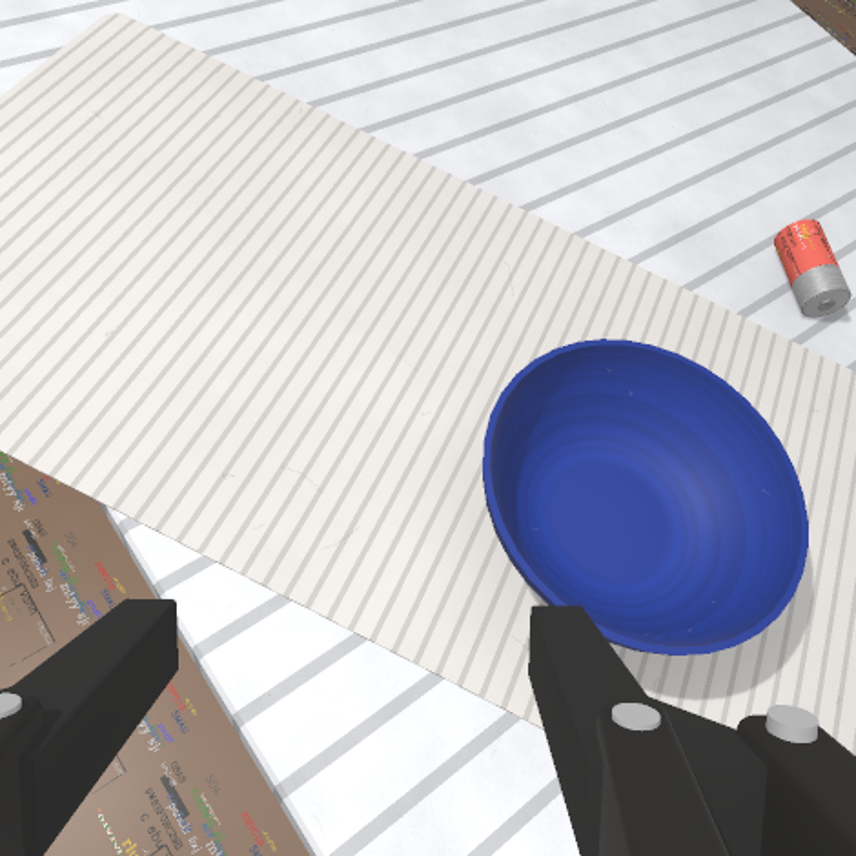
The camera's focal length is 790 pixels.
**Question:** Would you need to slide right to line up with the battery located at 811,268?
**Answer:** Yes

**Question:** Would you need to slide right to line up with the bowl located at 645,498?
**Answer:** Yes

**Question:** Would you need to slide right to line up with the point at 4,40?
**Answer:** No

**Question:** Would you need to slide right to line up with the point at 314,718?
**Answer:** No

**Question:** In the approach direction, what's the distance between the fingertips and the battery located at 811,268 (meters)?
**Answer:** 0.332 meters

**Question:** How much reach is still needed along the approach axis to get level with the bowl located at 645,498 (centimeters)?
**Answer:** 24.3 centimeters

